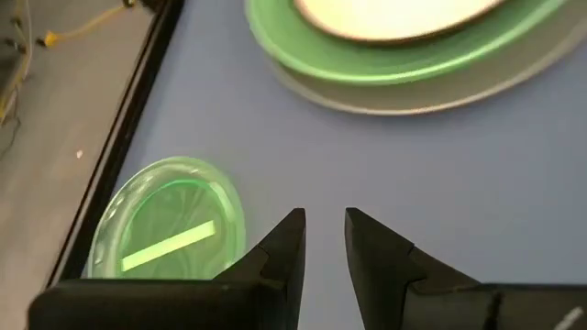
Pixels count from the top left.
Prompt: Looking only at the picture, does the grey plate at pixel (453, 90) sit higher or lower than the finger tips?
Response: higher

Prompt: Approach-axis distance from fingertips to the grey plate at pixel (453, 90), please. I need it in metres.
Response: 0.110 metres

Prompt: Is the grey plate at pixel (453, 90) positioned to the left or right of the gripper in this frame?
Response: right

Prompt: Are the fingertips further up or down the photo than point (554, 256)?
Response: up

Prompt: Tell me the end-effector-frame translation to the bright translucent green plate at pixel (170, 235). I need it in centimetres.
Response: left 12.4 centimetres; down 9.1 centimetres; forward 13.2 centimetres

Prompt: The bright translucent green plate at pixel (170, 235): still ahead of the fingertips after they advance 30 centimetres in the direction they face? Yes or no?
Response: no

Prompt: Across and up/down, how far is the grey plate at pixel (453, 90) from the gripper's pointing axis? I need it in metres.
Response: right 0.096 metres; up 0.037 metres

